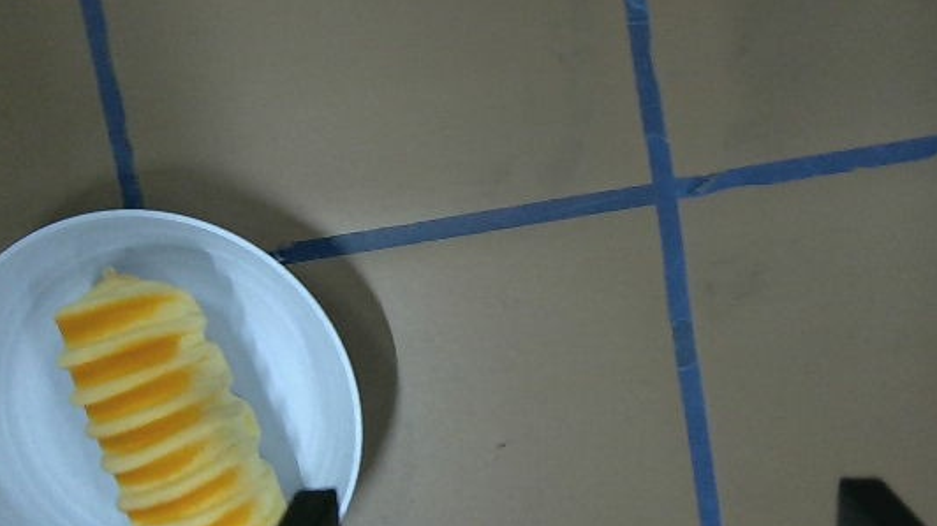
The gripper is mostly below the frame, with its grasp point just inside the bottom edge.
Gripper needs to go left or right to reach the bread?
left

